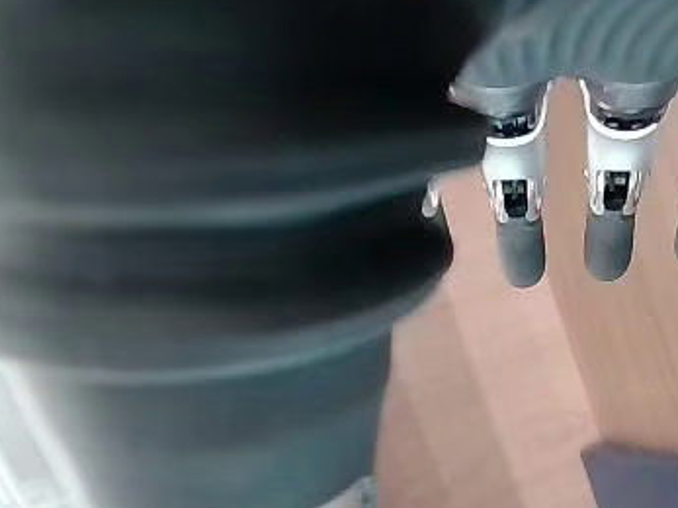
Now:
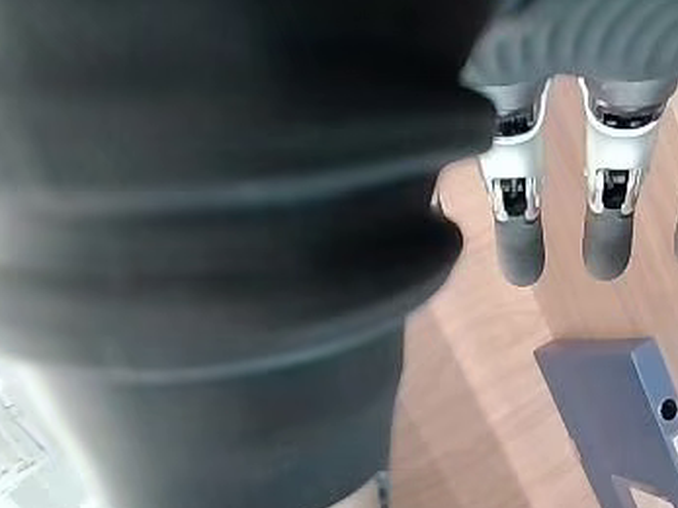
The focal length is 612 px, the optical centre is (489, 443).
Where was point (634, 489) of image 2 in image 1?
out of view
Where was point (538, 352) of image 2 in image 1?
[584, 453]
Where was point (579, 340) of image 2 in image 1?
[628, 447]
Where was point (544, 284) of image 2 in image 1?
[594, 385]
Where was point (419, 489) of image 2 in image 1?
out of view
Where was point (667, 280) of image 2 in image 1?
out of view
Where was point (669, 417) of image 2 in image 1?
out of view
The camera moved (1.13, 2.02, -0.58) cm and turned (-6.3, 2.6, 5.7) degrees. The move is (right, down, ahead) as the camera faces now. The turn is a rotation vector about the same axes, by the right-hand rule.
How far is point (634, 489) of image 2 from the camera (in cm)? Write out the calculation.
Same point in image 1: out of view, so can't triangulate
Depth by eye ≈ 49.8 cm
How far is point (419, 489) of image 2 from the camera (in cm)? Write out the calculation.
Same point in image 1: out of view, so can't triangulate
Depth by eye ≈ 48.5 cm
